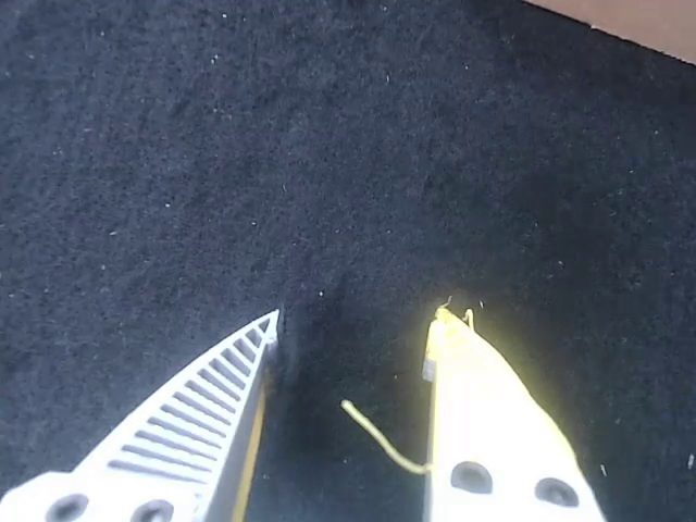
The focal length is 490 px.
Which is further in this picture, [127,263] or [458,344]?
[127,263]

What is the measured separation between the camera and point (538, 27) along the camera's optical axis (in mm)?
184

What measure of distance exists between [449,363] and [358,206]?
0.222 feet

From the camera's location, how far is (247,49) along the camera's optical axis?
0.18 meters

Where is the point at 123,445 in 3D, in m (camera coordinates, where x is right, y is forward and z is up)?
(-0.037, 0.086, -0.033)

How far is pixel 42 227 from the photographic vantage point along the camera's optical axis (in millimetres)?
163

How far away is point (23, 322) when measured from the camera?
0.495 feet

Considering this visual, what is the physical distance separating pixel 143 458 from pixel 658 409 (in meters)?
0.15

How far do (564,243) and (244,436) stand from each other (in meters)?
0.12

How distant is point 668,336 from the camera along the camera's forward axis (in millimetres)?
159

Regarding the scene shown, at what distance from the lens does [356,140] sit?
172mm

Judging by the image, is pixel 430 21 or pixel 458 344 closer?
pixel 458 344

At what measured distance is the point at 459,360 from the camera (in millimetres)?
109

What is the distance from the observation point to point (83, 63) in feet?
0.58

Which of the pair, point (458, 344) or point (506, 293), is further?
point (506, 293)

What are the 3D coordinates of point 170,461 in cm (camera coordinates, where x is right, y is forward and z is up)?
(-2.8, 8.3, -3.4)

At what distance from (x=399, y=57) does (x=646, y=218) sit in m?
0.10

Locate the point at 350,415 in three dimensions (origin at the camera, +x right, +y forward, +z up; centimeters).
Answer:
(0.4, 13.1, -4.3)

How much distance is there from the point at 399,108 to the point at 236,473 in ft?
0.43

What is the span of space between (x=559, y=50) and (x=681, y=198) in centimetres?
6.7

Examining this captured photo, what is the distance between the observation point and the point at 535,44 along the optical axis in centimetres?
18.2
